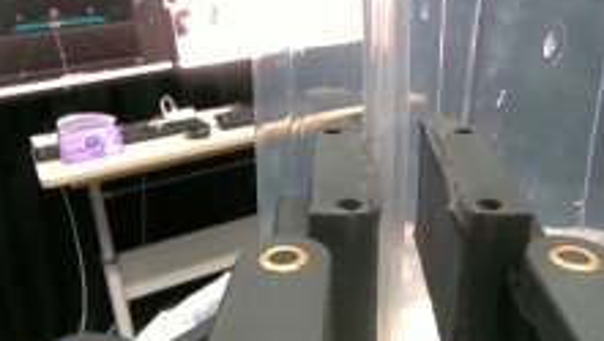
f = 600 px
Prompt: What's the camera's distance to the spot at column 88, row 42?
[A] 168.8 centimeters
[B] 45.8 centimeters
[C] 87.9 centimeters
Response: A

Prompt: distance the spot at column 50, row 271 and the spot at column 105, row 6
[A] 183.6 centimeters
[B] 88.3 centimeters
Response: B

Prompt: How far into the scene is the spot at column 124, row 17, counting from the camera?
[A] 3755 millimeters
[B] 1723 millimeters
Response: B

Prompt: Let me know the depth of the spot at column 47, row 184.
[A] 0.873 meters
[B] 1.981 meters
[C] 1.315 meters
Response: C

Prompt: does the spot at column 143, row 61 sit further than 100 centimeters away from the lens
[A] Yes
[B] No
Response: A

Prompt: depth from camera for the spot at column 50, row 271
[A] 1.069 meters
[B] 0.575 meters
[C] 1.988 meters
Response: C

